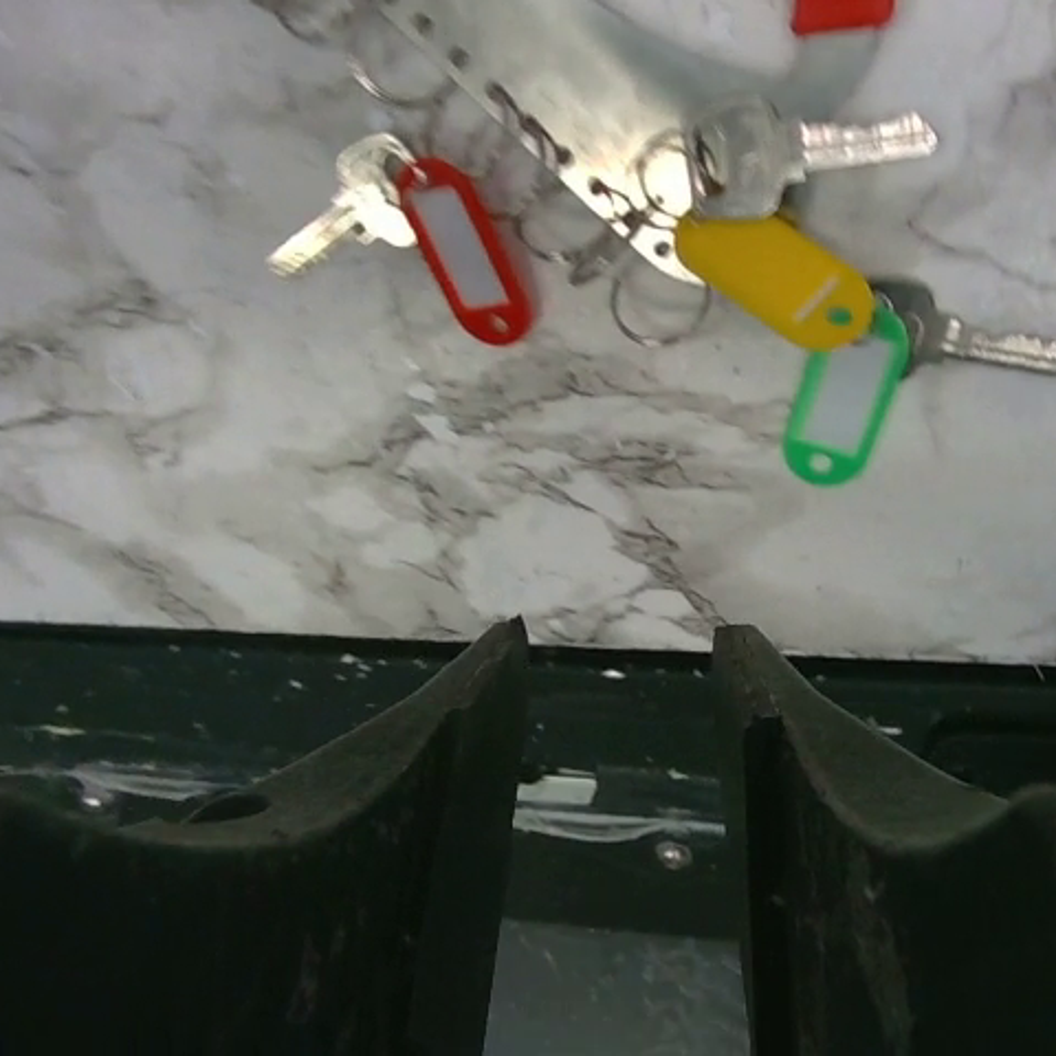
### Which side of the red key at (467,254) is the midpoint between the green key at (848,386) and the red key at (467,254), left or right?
right

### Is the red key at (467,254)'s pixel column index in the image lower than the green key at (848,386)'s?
yes

